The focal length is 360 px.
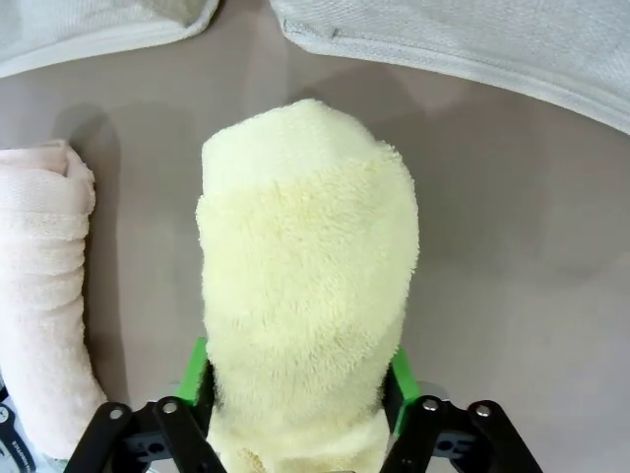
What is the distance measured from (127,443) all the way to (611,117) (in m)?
0.23

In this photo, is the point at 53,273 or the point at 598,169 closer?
the point at 598,169

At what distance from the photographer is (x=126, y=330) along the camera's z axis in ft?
0.71

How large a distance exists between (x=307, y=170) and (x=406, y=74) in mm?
83

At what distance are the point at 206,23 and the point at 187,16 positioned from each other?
0.01m

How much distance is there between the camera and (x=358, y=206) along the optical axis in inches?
3.78

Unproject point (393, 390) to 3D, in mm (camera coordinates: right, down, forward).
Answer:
(25, 48, 108)

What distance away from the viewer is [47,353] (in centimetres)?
16.3

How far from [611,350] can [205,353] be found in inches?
8.28

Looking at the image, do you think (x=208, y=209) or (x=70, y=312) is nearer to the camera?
(x=208, y=209)

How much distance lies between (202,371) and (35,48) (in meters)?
0.21

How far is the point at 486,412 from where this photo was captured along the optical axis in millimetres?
87

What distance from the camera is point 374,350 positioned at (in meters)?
0.11

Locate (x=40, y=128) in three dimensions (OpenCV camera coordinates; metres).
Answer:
(-0.199, -0.083, 0.195)

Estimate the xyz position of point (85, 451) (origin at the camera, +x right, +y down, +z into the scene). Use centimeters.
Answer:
(-5.8, 5.3, 6.6)

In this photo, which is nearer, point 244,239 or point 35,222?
point 244,239

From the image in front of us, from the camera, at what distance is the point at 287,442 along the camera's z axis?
0.358 ft

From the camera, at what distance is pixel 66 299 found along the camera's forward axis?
16.9cm

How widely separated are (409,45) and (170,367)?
23.0cm

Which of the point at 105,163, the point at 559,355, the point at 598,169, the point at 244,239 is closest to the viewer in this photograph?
the point at 244,239

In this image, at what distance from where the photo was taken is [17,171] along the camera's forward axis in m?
0.13

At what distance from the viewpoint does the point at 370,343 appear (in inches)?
4.10

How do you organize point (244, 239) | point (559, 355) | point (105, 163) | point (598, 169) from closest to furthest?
point (244, 239) < point (598, 169) < point (559, 355) < point (105, 163)
